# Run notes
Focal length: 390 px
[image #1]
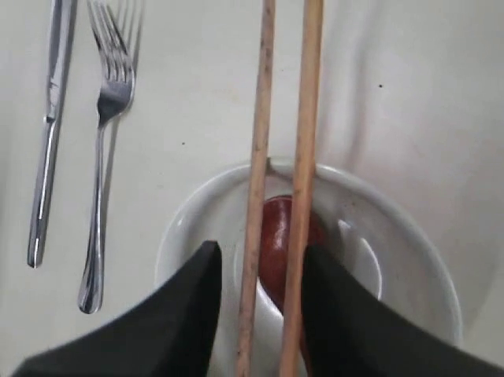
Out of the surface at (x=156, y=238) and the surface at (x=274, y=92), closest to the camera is the surface at (x=274, y=92).
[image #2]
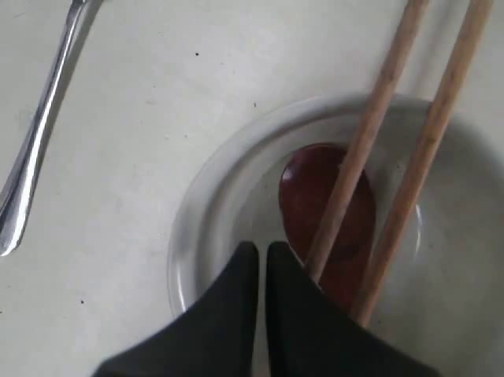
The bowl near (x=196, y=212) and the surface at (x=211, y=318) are 79 millimeters apart.
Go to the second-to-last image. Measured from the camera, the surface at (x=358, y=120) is 192 millimeters away.
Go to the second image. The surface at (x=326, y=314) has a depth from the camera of 78 millimeters.
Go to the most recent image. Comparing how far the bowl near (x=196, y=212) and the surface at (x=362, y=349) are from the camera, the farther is the bowl near (x=196, y=212).
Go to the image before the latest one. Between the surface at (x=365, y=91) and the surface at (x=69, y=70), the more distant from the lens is the surface at (x=69, y=70).
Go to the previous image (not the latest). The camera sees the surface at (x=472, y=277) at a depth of 179 millimeters.
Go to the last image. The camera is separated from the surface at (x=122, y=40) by 183 millimeters.
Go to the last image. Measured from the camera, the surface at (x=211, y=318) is 76 millimeters away.
